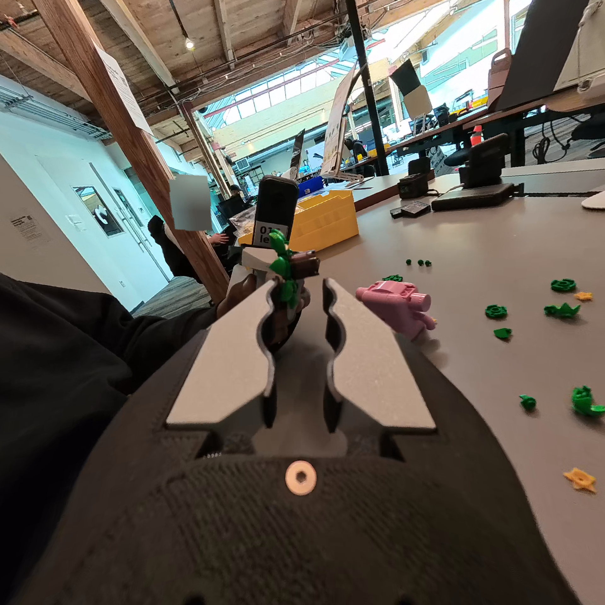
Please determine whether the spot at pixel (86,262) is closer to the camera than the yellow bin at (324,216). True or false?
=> False.
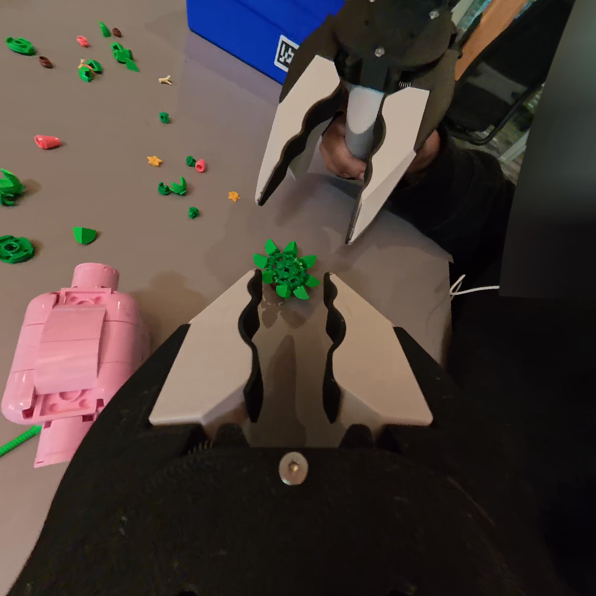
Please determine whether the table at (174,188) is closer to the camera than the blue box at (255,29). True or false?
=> True.
